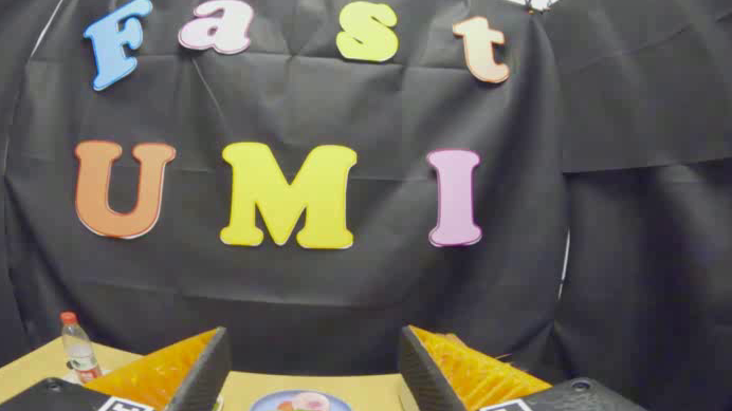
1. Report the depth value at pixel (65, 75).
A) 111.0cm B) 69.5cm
B) 69.5cm
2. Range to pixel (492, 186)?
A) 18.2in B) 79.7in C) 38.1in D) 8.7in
C) 38.1in
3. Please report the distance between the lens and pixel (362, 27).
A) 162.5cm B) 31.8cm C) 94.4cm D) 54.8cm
C) 94.4cm
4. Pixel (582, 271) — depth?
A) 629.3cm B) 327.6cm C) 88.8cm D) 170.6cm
C) 88.8cm
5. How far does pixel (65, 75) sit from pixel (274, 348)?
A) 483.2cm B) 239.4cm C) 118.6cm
C) 118.6cm
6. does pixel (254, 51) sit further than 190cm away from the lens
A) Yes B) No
B) No
